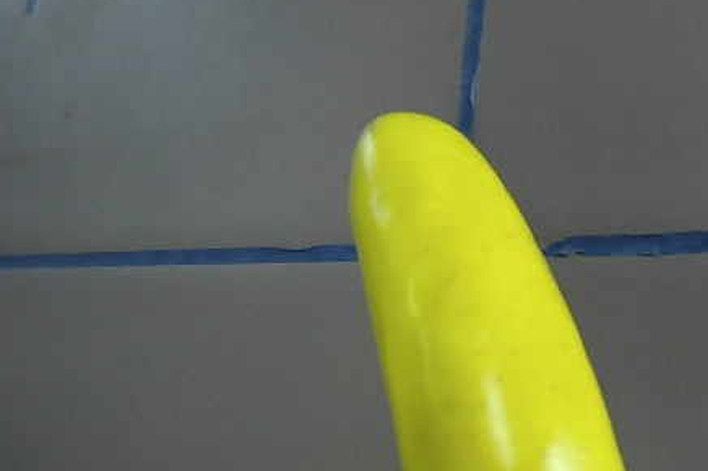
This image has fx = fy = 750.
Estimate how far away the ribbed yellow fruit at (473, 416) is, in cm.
12.7
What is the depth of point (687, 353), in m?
0.319
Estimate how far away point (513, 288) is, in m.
0.132
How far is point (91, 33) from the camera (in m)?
0.553
